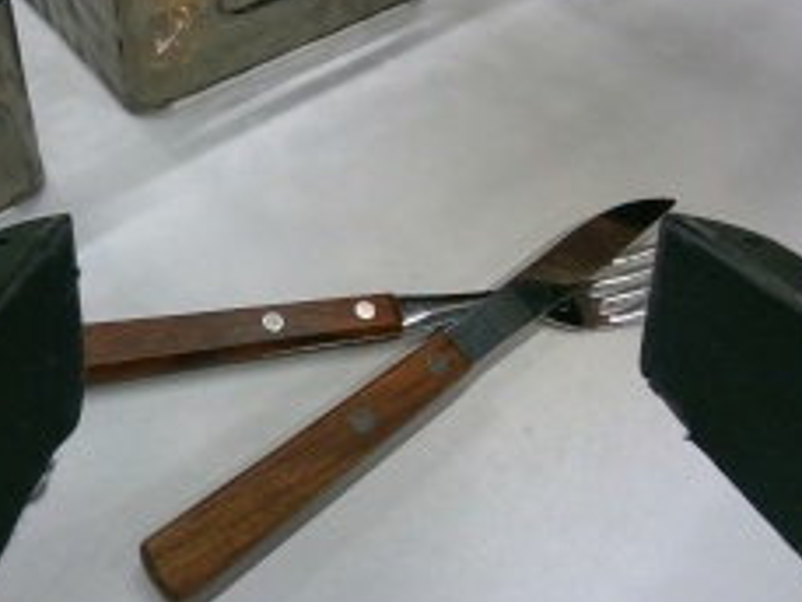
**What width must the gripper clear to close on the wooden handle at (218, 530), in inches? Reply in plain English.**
To fit around the wooden handle at (218, 530), the fingers should spread 0.6 in.

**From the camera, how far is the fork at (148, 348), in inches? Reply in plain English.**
The distance from the camera to the fork at (148, 348) is 8.0 in.

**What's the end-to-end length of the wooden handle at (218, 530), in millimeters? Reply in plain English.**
The true length of the wooden handle at (218, 530), not its pixel size, is 97 mm.

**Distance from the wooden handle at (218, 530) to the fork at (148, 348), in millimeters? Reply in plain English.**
The 3D distance between the fork at (148, 348) and the wooden handle at (218, 530) comes to 51 mm.

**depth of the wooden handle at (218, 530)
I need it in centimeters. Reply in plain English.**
From the lens, the wooden handle at (218, 530) is about 17.4 cm away.

